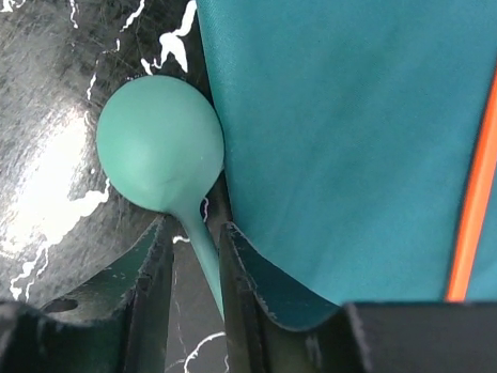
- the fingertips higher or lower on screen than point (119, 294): higher
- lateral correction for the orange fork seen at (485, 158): right
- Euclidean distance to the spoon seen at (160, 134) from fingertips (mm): 38
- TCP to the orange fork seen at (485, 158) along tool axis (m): 0.027
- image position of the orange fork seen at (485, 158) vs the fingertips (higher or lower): higher
